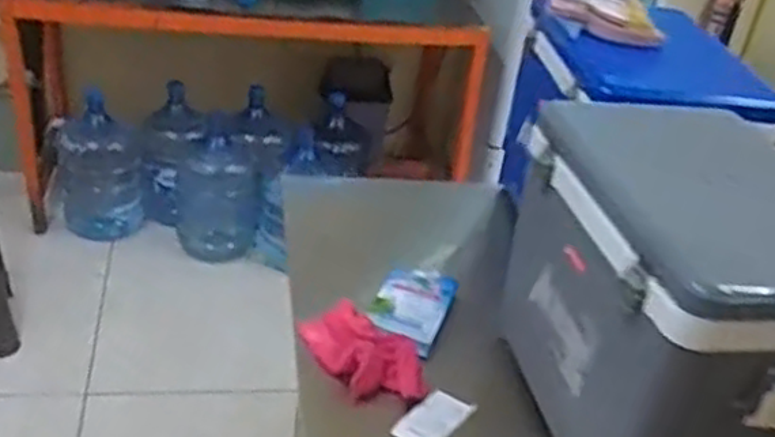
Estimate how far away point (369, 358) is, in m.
1.26
